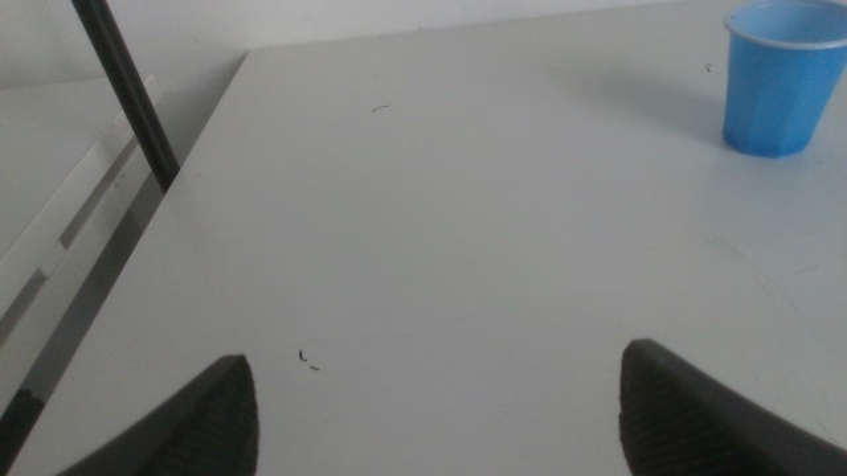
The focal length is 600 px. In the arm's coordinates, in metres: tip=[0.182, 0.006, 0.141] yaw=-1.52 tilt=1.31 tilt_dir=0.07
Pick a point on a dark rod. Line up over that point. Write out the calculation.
Dark rod: at (154, 140)
Where the gripper would land: below the image
Error right in the image ≈ -0.205 m
Error up in the image ≈ 0.317 m
Image right, in the arm's axes = (cos(yaw), sin(yaw)) = (cos(-1.52), sin(-1.52)) = (0.051, -0.999)
Image up, in the arm's axes = (-sin(yaw), cos(yaw)) = (0.999, 0.051)
Move = error right × image right + error up × image up = -0.205 × (0.051, -0.999) + 0.317 × (0.999, 0.051) = (0.306, 0.221) m
New position = tip + move = (0.182, 0.006) + (0.306, 0.221) = (0.488, 0.227) m
Distance to move = √(0.306² + 0.221²) = 0.377 m
Lined up before moving (within 0.02 m)? 0.377 ≥ 0.02, so no
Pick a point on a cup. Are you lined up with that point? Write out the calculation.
Cup: at (786, 32)
Where the gripper would land: below the image
Error right in the image ≈ 0.215 m
Error up in the image ≈ 0.282 m
Image right, in the arm's axes = (cos(yaw), sin(yaw)) = (cos(-1.52), sin(-1.52)) = (0.051, -0.999)
Image up, in the arm's axes = (-sin(yaw), cos(yaw)) = (0.999, 0.051)
Move = error right × image right + error up × image up = 0.215 × (0.051, -0.999) + 0.282 × (0.999, 0.051) = (0.293, -0.200) m
New position = tip + move = (0.182, 0.006) + (0.293, -0.200) = (0.475, -0.194) m
Distance to move = √(0.293² + (-0.200)²) = 0.355 m
Lined up (within 0.02 m)? 0.355 ≥ 0.02, so no
